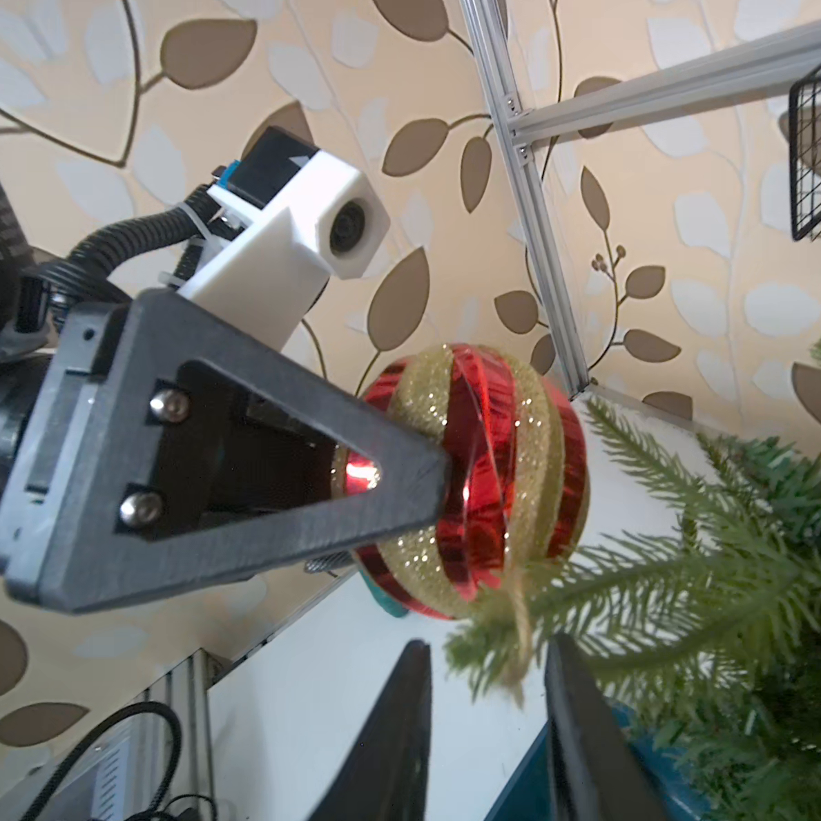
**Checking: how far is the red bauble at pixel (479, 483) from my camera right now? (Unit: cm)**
11.1

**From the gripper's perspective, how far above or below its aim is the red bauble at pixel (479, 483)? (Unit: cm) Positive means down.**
-2.2

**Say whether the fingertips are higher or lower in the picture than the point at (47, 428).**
lower

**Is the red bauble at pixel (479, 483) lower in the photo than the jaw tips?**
no

